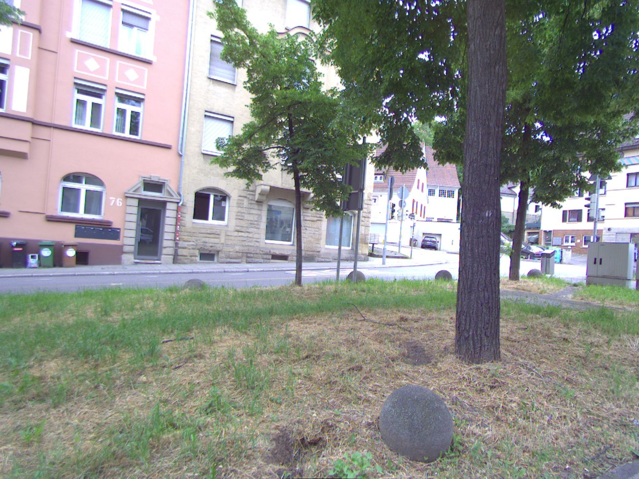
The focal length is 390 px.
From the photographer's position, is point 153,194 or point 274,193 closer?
point 153,194

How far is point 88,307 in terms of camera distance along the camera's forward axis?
5.74 meters

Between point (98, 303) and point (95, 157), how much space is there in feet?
39.4

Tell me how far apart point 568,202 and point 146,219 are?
50.7 m

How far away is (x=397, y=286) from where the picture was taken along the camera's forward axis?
898cm

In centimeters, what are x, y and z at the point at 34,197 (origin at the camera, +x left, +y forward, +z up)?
(1038, 1455, 148)

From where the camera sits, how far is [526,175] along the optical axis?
1178 cm

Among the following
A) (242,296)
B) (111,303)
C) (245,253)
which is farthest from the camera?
(245,253)

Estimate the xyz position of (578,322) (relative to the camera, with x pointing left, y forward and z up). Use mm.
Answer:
(-3728, 5586, -1145)

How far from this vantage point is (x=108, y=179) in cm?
1563

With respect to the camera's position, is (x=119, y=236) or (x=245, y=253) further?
(x=245, y=253)

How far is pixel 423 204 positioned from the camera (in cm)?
5379

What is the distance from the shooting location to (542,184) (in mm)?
10271

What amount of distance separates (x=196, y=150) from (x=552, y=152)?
44.3ft

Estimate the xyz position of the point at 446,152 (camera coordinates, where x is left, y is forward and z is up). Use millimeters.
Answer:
(-1986, 6131, 1309)

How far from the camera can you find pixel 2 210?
14.1m

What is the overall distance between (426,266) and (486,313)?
12.5 metres

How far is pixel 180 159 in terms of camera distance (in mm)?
16797

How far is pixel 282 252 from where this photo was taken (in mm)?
19206

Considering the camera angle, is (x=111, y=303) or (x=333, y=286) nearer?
(x=111, y=303)

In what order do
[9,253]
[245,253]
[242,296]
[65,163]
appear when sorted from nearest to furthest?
[242,296]
[9,253]
[65,163]
[245,253]

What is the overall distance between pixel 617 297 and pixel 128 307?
10.1m

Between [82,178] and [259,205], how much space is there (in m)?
7.17
